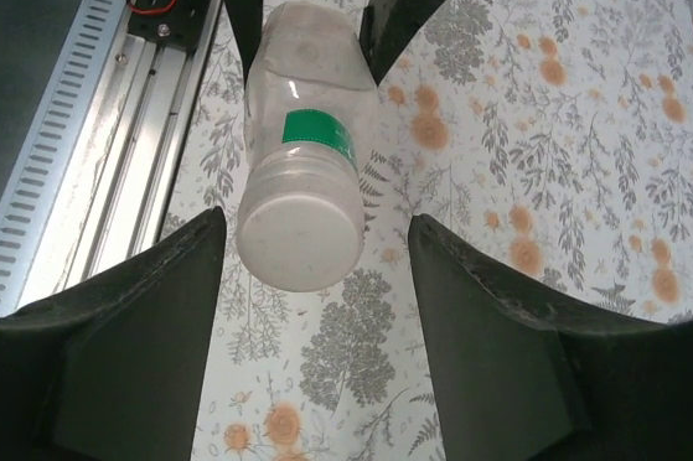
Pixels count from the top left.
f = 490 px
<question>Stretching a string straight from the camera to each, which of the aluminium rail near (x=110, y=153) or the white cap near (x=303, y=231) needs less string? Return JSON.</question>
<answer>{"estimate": "the white cap"}</answer>
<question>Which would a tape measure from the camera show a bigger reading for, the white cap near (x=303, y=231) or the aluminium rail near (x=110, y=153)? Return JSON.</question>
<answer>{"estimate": "the aluminium rail"}</answer>
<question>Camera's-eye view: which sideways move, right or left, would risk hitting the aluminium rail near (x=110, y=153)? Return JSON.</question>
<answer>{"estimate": "left"}</answer>
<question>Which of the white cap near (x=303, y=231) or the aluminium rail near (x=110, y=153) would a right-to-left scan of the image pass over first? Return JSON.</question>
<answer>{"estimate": "the white cap"}</answer>
